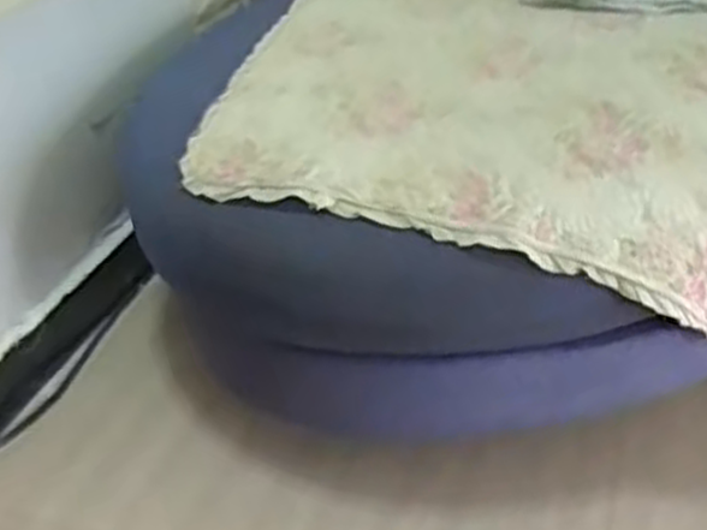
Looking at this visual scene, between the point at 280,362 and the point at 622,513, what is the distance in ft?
1.461

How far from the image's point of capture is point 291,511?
1124 mm

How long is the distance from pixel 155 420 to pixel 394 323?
389 mm

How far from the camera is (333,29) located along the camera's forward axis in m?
1.379

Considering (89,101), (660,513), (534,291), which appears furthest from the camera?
(89,101)

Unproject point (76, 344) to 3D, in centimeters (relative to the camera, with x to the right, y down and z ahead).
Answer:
(-40.3, 11.5, 140.7)

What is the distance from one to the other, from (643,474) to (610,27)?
605 millimetres

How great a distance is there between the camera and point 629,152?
1.073 meters

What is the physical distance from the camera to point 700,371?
3.816 feet

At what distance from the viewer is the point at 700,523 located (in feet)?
3.715

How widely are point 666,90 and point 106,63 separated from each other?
722 mm

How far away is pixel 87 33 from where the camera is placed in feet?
3.946

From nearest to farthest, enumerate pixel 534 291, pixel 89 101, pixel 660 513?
pixel 534 291 → pixel 660 513 → pixel 89 101

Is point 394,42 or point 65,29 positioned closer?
point 65,29

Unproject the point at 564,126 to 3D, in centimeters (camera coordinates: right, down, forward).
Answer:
(24.5, -16.1, 110.4)

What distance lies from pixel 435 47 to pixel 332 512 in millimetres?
626

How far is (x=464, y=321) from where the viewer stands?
101.3 cm

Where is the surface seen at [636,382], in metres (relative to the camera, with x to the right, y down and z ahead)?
(0.335, 0.139, 1.133)

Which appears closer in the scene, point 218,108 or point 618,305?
point 618,305

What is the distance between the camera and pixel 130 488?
1.150 metres

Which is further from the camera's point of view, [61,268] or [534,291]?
[61,268]

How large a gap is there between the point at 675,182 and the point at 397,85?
14.42 inches

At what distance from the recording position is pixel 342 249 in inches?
39.52
